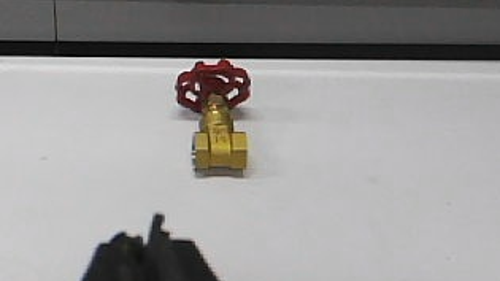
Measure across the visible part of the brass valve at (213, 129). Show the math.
Actual span ≈ 7.1 cm
Edge pixels: (213, 65), (213, 169)
Span in the image = 169 - 65 = 104 px
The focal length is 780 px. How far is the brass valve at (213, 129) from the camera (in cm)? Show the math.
Distance from the camera = focal length * actual span / span in the image = 780 * 7.1 / 104 = 53.2 cm
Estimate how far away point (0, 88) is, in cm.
56.9
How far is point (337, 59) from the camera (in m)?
0.608
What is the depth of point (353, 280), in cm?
43.8
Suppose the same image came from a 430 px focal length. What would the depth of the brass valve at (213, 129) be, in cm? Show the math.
Distance from the camera = focal length * actual span / span in the image = 430 * 7.1 / 104 = 29.4 cm
